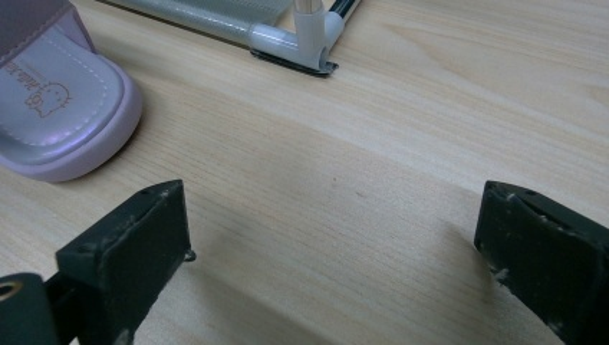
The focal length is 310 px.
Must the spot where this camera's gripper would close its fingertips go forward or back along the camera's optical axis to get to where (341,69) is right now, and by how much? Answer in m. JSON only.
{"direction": "forward", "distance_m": 0.026}

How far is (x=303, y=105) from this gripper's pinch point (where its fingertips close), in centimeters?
4.0

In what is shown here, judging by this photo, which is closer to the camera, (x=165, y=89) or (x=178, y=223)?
(x=178, y=223)

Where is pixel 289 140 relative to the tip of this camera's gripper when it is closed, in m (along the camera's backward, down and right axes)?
(-0.011, -0.019, -0.015)

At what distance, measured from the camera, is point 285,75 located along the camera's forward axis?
0.456ft

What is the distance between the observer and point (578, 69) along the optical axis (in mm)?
132

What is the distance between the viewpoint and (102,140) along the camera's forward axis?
11.1 cm

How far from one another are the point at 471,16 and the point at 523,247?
0.128 m

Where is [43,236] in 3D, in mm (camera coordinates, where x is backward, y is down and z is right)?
(-109, 23, -92)

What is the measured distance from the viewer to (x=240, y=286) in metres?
0.098

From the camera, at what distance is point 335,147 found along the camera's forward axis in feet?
0.395

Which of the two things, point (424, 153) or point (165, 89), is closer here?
point (424, 153)

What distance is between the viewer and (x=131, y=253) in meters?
0.062

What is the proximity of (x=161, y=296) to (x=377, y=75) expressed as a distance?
11.8cm

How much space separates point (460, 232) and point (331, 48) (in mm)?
91

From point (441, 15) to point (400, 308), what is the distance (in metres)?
0.137

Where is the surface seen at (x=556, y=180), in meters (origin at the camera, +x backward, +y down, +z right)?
(-0.109, 0.003, 0.089)

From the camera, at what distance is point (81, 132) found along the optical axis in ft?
0.358

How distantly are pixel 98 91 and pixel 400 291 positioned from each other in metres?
0.129

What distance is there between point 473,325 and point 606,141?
8.8 cm

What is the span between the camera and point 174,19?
6.04 inches

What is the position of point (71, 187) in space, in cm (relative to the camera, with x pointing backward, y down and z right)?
(-11.8, 0.6, -8.9)

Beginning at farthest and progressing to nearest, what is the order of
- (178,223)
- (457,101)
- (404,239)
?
(457,101), (404,239), (178,223)

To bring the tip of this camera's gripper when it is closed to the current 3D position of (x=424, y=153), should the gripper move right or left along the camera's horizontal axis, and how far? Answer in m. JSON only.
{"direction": "right", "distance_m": 0.036}

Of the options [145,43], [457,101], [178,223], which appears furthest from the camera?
[145,43]

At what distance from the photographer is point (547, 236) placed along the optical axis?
0.062 metres

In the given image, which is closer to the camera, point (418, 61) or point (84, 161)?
point (84, 161)
